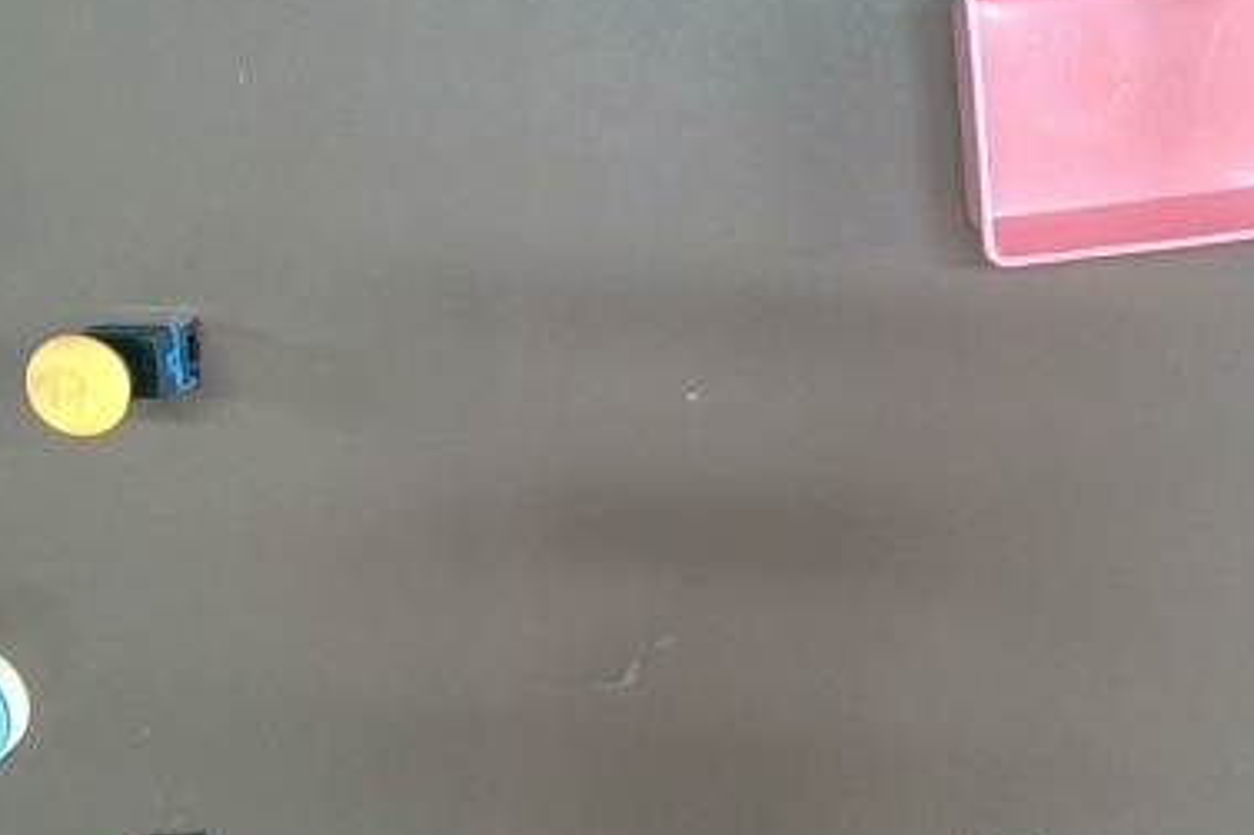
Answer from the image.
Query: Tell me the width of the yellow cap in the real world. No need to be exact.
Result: 4 centimeters
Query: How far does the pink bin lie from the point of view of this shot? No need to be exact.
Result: 52 centimeters
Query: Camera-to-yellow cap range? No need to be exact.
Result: 48 centimeters
